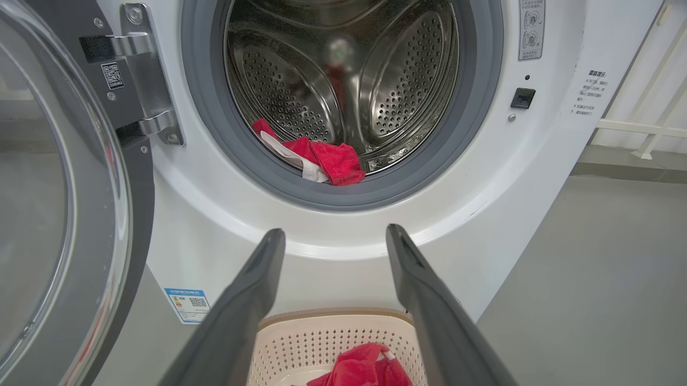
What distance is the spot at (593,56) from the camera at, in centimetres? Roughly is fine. In this image, the depth of the spot at (593,56) is roughly 24 cm.
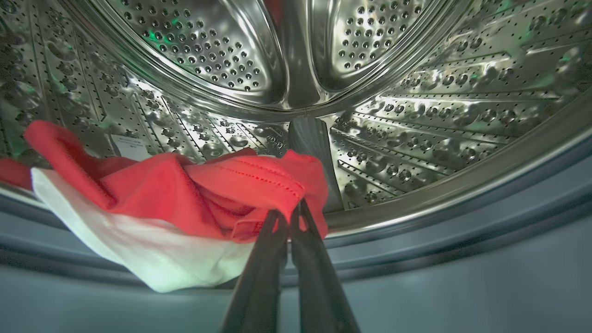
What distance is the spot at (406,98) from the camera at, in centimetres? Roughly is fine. In this image, the depth of the spot at (406,98) is roughly 31 cm.
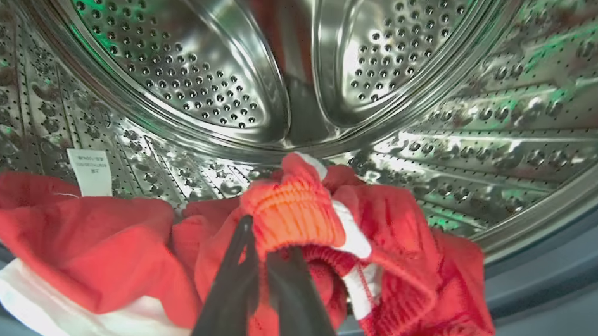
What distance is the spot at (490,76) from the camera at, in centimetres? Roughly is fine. In this image, the depth of the spot at (490,76) is roughly 32 cm.
